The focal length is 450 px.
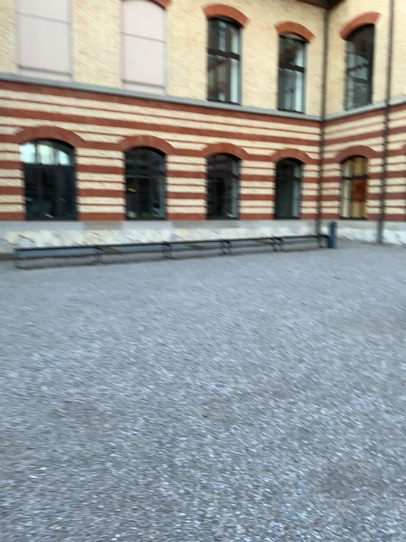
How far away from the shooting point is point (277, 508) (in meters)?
2.33

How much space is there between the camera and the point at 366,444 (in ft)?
9.57

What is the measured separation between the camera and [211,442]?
2924 millimetres

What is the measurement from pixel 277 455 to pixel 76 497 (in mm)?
1209

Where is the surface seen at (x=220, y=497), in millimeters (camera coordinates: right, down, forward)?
(96, 1247, 2398)

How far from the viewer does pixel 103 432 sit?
10.0 feet

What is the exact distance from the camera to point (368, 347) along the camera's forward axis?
4.81 meters

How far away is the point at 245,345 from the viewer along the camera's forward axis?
492cm

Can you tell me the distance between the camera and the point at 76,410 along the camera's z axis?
3.37m

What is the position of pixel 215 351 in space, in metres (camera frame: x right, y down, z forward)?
(0.14, 0.91, 4.73)

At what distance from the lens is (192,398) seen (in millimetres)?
3604

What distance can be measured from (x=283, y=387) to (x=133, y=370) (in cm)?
139

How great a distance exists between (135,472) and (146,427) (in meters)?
0.52

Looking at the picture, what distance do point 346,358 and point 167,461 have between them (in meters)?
2.47

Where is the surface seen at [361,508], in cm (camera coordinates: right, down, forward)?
(83, 126, 232)

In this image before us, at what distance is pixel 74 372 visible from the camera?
411 cm
